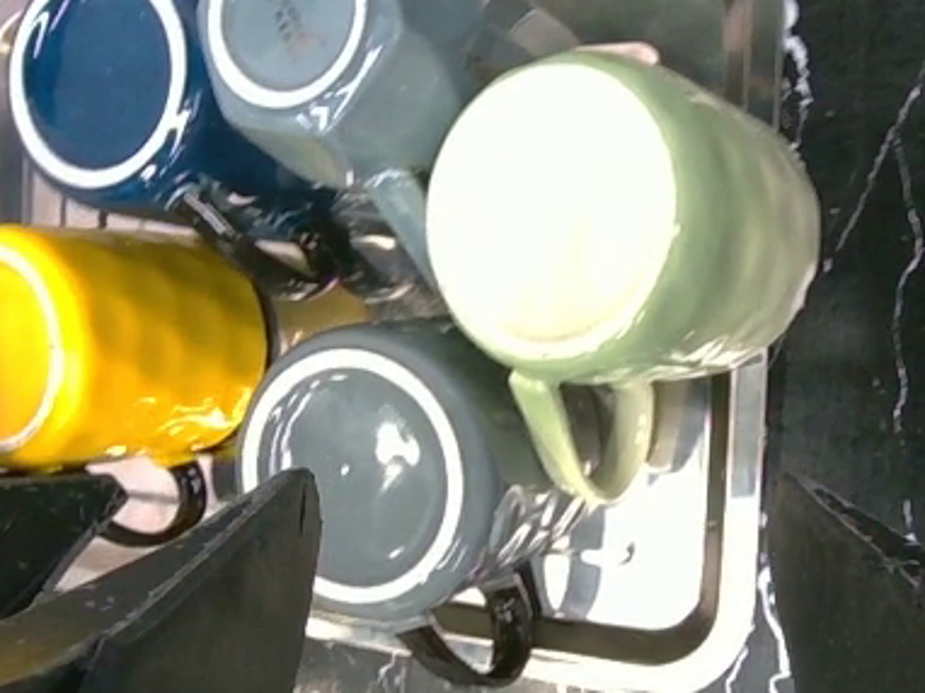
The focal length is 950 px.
(1) Hand placement for shoving the yellow mug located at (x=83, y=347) away from the gripper: right or left side of it, from the camera's view?
Solution: right
(2) Pulling the metal tray located at (x=652, y=587) toward the side edge of the photo it's closest to: right or left?
Solution: right
(3) If I tell the robot to shift its gripper leftward in the camera frame, will that help it reach the yellow mug?
Solution: yes
